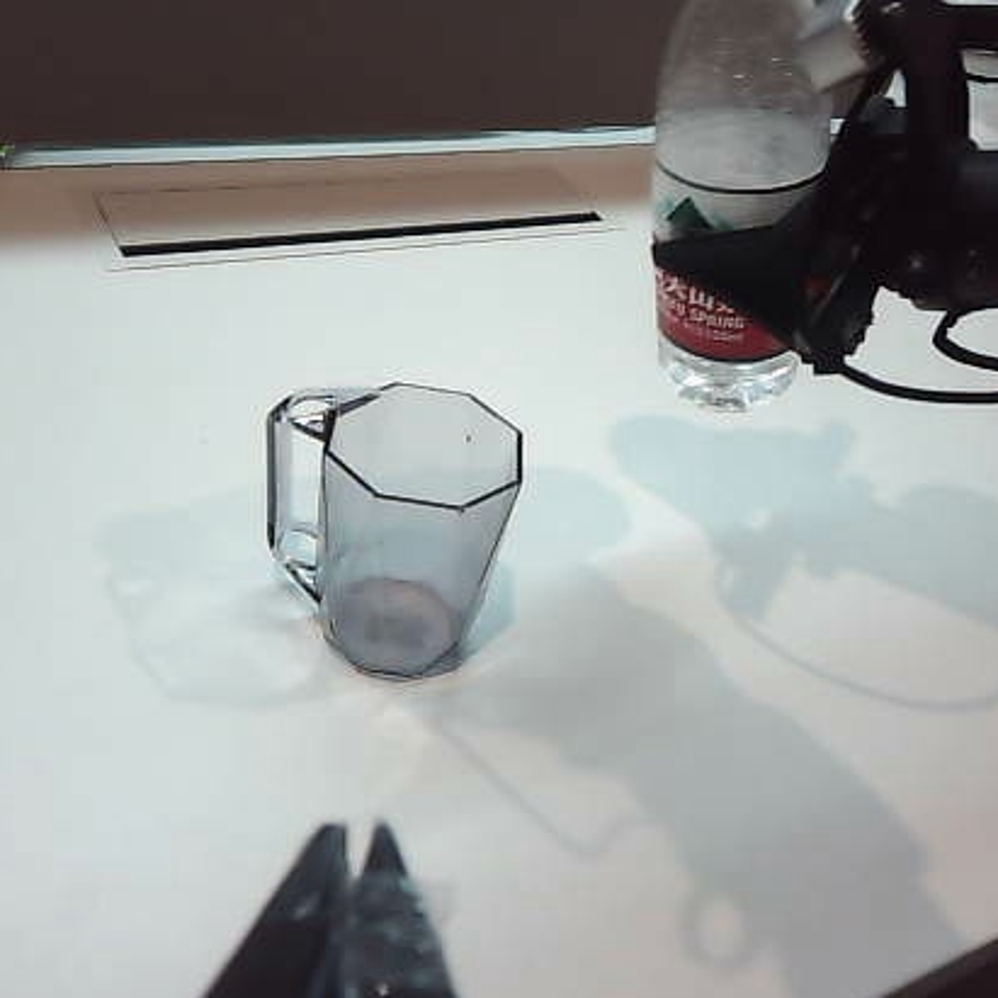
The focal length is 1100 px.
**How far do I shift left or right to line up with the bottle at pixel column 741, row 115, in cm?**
Right by 10.9 centimetres.

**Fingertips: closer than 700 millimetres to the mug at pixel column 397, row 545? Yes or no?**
Yes.

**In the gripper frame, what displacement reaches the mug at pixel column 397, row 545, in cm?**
Left by 1.9 centimetres, down by 16.5 centimetres, forward by 28.3 centimetres.

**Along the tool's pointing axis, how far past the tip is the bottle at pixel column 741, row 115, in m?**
0.350 metres.

